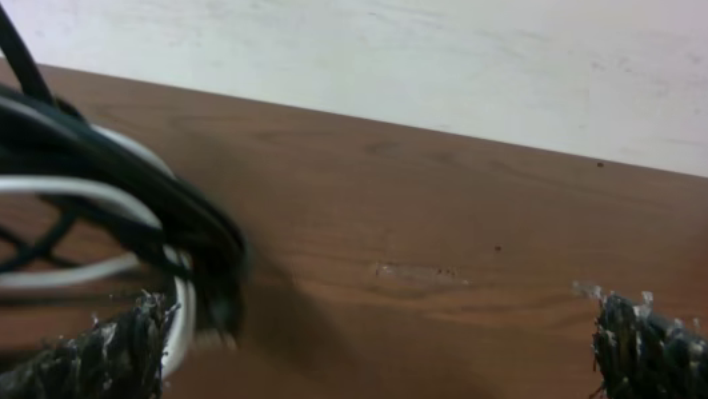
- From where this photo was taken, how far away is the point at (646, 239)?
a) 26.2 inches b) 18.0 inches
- b
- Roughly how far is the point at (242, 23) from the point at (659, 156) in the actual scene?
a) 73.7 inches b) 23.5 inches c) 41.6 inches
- b
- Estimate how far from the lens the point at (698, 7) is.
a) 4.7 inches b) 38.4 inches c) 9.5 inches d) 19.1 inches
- d
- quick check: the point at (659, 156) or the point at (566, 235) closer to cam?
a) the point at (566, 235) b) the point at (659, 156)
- a
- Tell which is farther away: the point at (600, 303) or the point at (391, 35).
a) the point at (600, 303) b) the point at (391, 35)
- b
